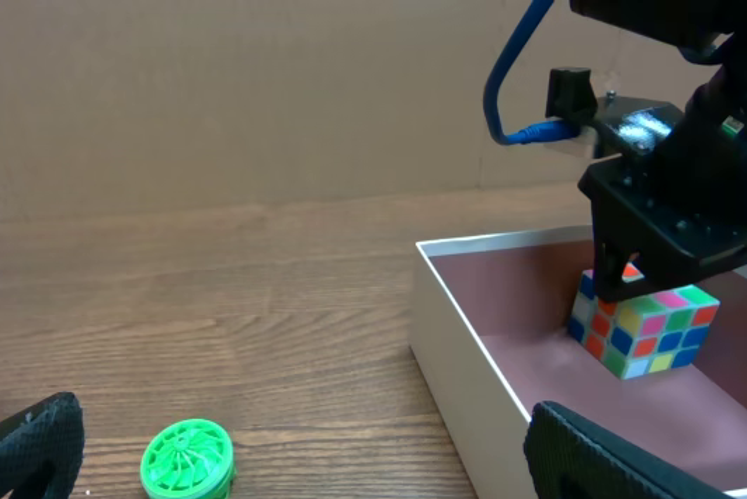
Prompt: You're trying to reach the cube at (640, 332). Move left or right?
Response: right

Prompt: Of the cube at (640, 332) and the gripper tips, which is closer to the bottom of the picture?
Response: the gripper tips

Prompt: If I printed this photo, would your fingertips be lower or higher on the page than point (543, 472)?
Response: higher

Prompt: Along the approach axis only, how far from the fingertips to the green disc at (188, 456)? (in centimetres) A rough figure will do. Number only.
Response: 10

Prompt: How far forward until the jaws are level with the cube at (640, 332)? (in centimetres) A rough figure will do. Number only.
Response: 17

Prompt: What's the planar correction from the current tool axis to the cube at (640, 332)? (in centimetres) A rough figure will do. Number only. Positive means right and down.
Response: (22, 10)

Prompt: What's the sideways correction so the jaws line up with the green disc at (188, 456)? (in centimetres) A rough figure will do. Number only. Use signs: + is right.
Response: -6

